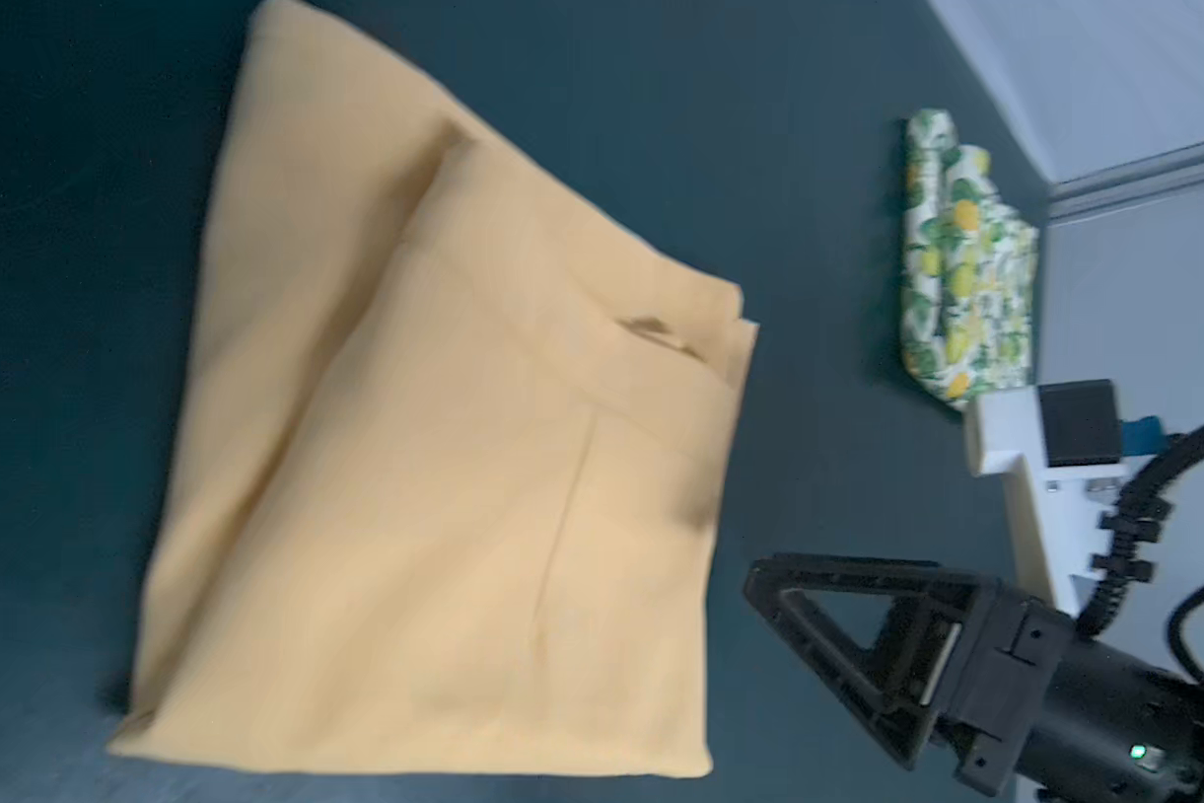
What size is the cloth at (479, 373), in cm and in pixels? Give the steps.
True span ≈ 21.7 cm
Opposite edges: (407, 770), (520, 154)
Apparent span = sqrt((520 - 407)^2 + (770 - 154)^2) = 626 px
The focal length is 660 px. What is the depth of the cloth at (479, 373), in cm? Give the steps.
Depth = focal length * true span / apparent span = 660 * 21.7 / 626 = 22.9 cm
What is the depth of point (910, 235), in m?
0.473
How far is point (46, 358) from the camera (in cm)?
17.5
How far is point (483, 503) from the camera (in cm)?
25.2
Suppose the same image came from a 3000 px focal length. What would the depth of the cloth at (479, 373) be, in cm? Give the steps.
Depth = focal length * true span / apparent span = 3000 * 21.7 / 626 = 104.0 cm
